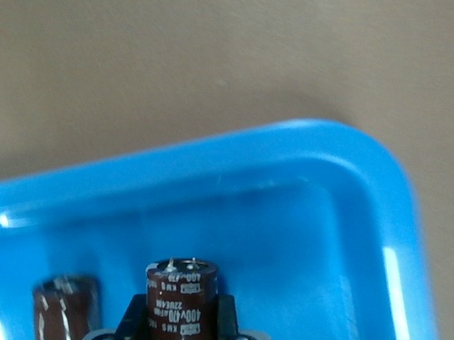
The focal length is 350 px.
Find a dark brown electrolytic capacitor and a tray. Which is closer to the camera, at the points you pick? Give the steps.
Dark brown electrolytic capacitor: pixel (182, 286), depth ≈ 13.2 cm
Tray: pixel (301, 209), depth ≈ 15.7 cm
Compare the depths: 13.2 < 15.7
Answer: dark brown electrolytic capacitor
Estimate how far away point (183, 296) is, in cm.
13.2
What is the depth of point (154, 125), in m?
0.169
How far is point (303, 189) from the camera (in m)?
0.156
